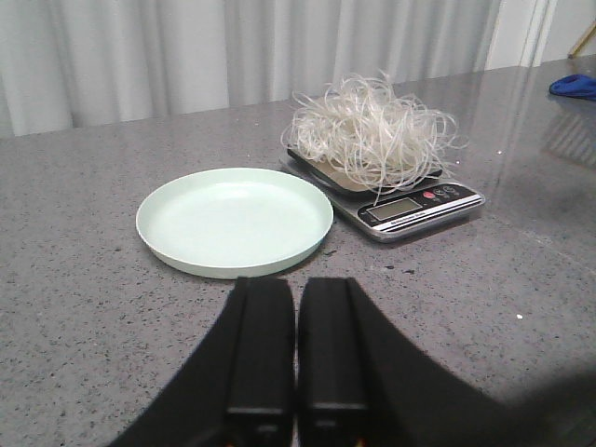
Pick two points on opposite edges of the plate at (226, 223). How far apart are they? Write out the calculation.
Real span ≈ 18.0 cm
Opposite edges: (138, 231), (332, 214)
Span in pixels = √((332 - 138)² + (231 - 214)²) = 195 px
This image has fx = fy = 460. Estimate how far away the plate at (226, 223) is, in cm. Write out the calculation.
Distance from the camera = focal length × real span / span in pixels = 460 × 18.0 / 195 = 42.5 cm
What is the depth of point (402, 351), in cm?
8.0
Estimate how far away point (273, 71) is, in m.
0.825
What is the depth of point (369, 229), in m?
0.424
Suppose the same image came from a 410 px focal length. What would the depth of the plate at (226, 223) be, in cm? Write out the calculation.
Distance from the camera = focal length × real span / span in pixels = 410 × 18.0 / 195 = 37.8 cm
